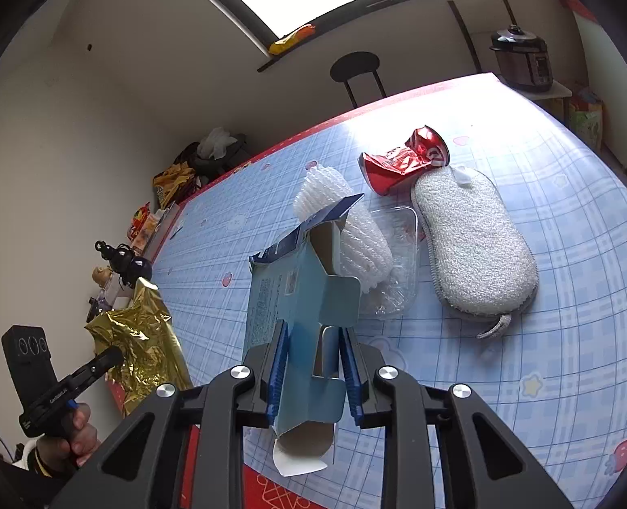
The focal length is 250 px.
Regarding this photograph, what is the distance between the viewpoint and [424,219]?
0.204 meters

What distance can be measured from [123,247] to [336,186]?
765 millimetres

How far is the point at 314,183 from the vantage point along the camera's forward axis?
0.708ft

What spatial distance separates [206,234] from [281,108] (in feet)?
3.299

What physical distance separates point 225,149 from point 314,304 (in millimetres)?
1318

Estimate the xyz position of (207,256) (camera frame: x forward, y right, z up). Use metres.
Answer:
(0.490, -0.221, -0.004)

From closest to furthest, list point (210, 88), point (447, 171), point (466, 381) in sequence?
point (466, 381) < point (447, 171) < point (210, 88)

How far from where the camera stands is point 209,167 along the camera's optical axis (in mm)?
1197

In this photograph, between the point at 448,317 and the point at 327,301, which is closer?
the point at 327,301

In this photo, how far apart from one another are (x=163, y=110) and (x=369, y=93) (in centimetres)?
126.9

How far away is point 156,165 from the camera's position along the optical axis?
1239 mm

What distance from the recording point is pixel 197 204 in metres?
0.780

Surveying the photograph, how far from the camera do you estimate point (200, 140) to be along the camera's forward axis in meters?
1.401

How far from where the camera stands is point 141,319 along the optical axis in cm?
19.7

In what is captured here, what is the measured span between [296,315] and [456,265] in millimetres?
125

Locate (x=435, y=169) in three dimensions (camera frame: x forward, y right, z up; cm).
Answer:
(21.7, 12.1, 8.5)

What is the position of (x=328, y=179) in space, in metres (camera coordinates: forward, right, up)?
(0.209, 0.013, 0.065)

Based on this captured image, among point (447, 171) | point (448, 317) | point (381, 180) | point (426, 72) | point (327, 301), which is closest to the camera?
point (327, 301)

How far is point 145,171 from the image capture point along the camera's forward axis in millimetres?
1166

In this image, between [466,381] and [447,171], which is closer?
[466,381]

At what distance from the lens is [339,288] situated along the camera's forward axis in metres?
0.105

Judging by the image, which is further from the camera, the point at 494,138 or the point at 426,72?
the point at 426,72

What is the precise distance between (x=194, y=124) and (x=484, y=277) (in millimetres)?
1680
